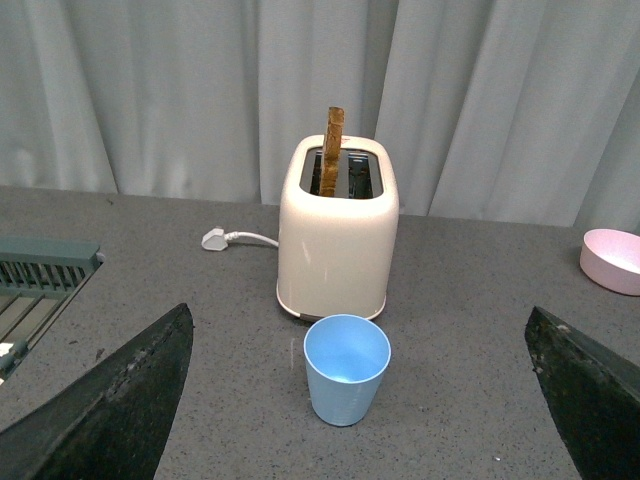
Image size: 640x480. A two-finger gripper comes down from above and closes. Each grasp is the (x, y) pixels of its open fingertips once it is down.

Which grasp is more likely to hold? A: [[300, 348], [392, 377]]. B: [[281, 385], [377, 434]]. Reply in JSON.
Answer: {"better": "A", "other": "slips"}

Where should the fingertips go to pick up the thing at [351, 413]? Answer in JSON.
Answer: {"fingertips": [[296, 356], [393, 371]]}

